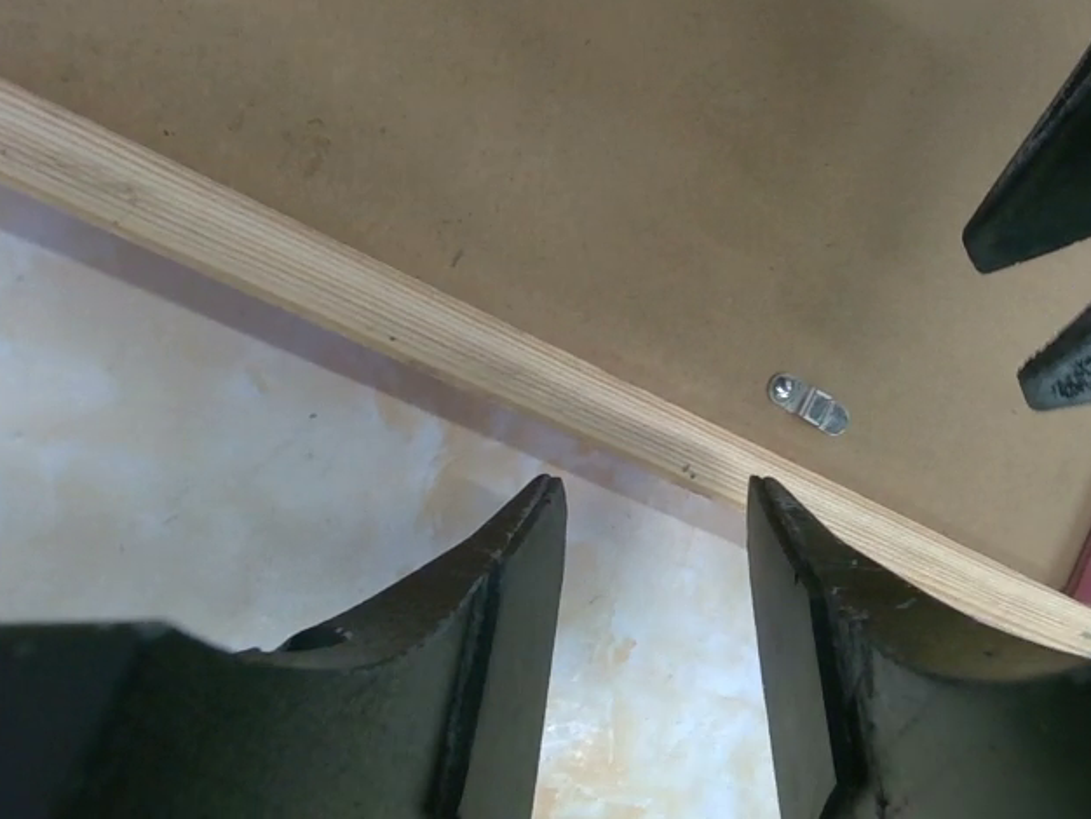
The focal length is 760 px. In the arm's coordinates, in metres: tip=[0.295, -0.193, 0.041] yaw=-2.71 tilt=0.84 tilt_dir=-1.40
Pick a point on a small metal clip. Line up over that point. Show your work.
Small metal clip: pixel (793, 392)
Spot straight below the gripper: (621, 475)
Gap right in the picture ≈ 0.041 m
Gap up in the picture ≈ 0.020 m
Picture right, in the arm's axes = (cos(yaw), sin(yaw)) = (cos(-2.71), sin(-2.71)) = (-0.908, -0.418)
Picture up, in the arm's axes = (-sin(yaw), cos(yaw)) = (0.418, -0.908)
Move = gap right × picture right + gap up × picture up = 0.041 × (-0.908, -0.418) + 0.020 × (0.418, -0.908) = (-0.029, -0.035) m
Goal = tip + move = (0.295, -0.193) + (-0.029, -0.035) = (0.266, -0.228) m
Length of the move = √((-0.029)² + (-0.035)²) = 0.045 m
Lined up to begin with (within 0.02 m)? 0.045 ≥ 0.02, so no
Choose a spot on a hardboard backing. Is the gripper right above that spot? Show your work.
Hardboard backing: pixel (677, 166)
Spot straight below the gripper: (621, 475)
Gap right in the picture ≈ 0.010 m
Gap up in the picture ≈ 0.070 m
Picture right, in the arm's axes = (cos(yaw), sin(yaw)) = (cos(-2.71), sin(-2.71)) = (-0.908, -0.418)
Picture up, in the arm's axes = (-sin(yaw), cos(yaw)) = (0.418, -0.908)
Move = gap right × picture right + gap up × picture up = 0.010 × (-0.908, -0.418) + 0.070 × (0.418, -0.908) = (0.020, -0.068) m
Goal = tip + move = (0.295, -0.193) + (0.020, -0.068) = (0.315, -0.261) m
Length of the move = √(0.020² + (-0.068)²) = 0.071 m
Lined up (within 0.02 m)? 0.071 ≥ 0.02, so no
